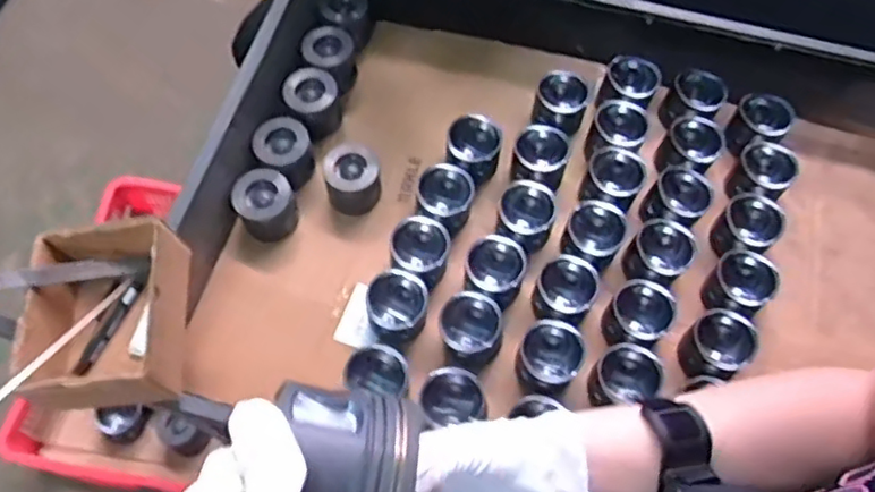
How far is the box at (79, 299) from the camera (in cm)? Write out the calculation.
Edges: (101, 224), (100, 407)
Physical size ≈ 21.4 cm
Size in the image = sqrt((101 - 100)^2 + (407 - 224)^2) = 183 px
Focal length ≈ 710 px
Depth = focal length * physical size / size in the image = 710 * 21.4 / 183 = 83.0 cm
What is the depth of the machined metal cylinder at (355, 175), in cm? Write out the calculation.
Edges: (352, 143), (352, 215)
Physical size ≈ 11.1 cm
Size in the image = 215 - 143 = 72 px
Depth = focal length * physical size / size in the image = 710 * 11.1 / 72 = 109.5 cm
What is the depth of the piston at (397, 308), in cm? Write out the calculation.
Edges: (398, 269), (398, 347)
Physical size ≈ 11.1 cm
Size in the image = 347 - 269 = 78 px
Depth = focal length * physical size / size in the image = 710 * 11.1 / 78 = 101.0 cm
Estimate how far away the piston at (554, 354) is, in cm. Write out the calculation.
Edges: (551, 319), (551, 396)
Physical size ≈ 10.5 cm
Size in the image = 396 - 319 = 77 px
Depth = focal length * physical size / size in the image = 710 * 10.5 / 77 = 96.8 cm
